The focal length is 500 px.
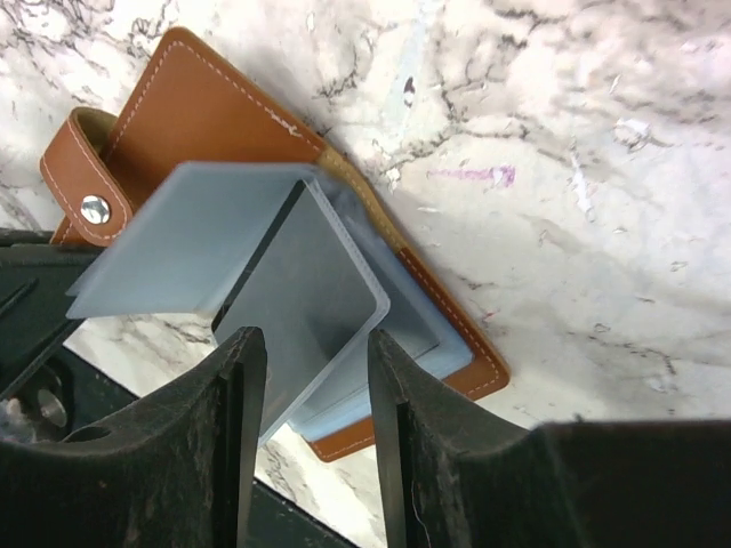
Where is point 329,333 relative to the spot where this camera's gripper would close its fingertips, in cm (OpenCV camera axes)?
(0.3, 0.0, 1.6)

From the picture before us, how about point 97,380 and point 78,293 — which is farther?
point 97,380

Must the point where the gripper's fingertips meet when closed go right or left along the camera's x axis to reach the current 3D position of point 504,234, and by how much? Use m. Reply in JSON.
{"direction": "right", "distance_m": 0.058}

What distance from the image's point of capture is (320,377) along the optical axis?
172 millimetres

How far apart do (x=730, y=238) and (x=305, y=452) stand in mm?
185

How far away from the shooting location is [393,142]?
159 millimetres

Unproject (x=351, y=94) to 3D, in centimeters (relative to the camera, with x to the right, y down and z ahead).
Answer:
(-0.5, -5.8, 16.0)

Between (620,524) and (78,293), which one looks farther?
(78,293)

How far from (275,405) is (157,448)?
0.393 feet

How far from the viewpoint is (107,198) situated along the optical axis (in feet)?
0.494

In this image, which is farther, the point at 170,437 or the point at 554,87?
the point at 554,87

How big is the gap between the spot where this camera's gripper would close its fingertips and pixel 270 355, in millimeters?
38

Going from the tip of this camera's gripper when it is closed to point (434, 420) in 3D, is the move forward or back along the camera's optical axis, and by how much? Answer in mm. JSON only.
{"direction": "back", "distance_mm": 69}

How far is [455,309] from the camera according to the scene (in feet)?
0.542

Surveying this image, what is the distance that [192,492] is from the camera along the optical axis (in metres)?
0.073

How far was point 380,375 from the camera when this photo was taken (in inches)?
4.50

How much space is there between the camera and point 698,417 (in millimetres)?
150

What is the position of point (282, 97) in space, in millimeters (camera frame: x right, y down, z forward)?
(-29, -61, 171)

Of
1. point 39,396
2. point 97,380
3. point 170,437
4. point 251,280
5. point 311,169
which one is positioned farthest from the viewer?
point 39,396

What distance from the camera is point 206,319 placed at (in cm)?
23.2

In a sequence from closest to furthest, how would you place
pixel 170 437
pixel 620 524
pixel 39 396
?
1. pixel 620 524
2. pixel 170 437
3. pixel 39 396

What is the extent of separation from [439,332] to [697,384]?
74mm

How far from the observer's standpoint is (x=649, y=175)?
13.3 cm

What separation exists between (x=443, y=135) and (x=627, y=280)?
0.067 m

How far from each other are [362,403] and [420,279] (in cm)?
6.0

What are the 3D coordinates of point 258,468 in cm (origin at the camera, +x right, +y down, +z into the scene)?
(-5.6, 10.3, 25.6)

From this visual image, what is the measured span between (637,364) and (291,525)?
0.196 meters
